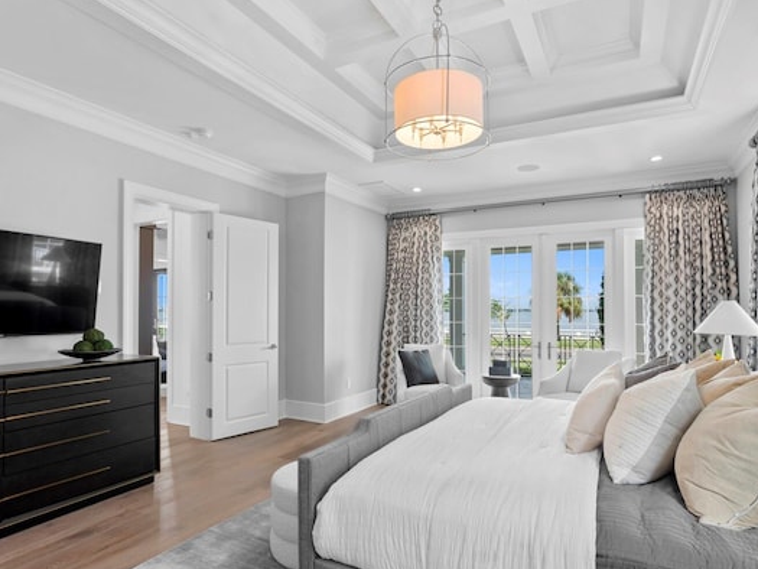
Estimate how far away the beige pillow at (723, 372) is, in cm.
220.9
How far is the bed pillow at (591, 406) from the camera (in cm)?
205.1
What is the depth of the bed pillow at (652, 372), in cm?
247.3
